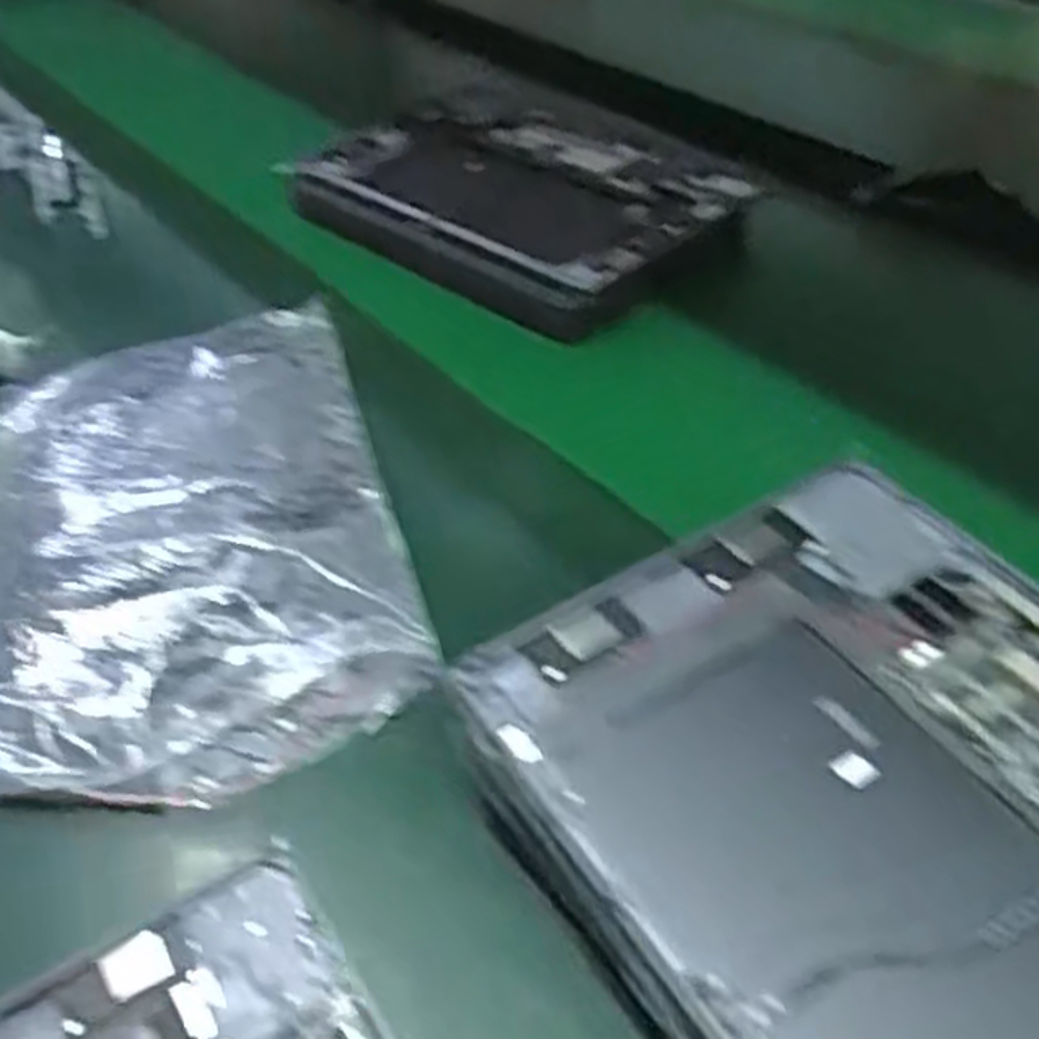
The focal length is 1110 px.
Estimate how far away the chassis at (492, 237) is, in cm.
66.8
